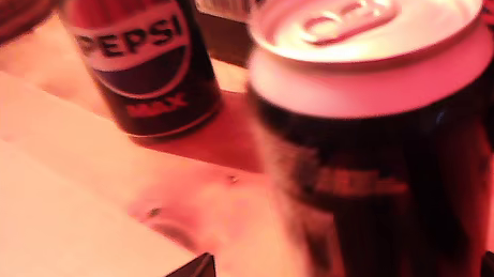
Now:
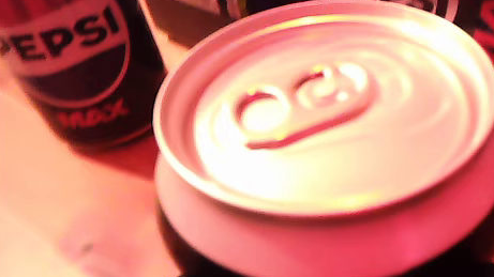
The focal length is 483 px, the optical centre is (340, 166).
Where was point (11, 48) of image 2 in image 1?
[96, 46]
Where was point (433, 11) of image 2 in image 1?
hidden
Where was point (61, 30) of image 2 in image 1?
[138, 31]
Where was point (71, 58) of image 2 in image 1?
[144, 55]
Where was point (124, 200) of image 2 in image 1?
[183, 175]
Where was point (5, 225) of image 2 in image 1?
[83, 198]
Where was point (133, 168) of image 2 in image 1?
[188, 152]
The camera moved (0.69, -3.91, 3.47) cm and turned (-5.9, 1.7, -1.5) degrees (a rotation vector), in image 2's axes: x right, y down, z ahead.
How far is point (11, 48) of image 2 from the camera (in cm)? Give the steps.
Same point in image 1: (96, 46)
Lens distortion: small
Without the rotation = (96, 46) rotated by (5.9, -1.7, 1.5) degrees = (73, -18)
Parallax in y = -18 - 48 = -66 px
Pixels from centre = -18 - 166 = -184 px
Depth = (focal length * move down - pixels from centre * move ahead) / parallax = (483 * (-3.91) - (-184) * 3.47) / (-66) = (-1888.53 - (-638.48)) / (-66) = -1250.05 / (-66) = 18.9 cm
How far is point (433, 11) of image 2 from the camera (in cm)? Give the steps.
Same point in image 1: hidden, so can't triangulate
Depth by eye ≈ 17.6 cm
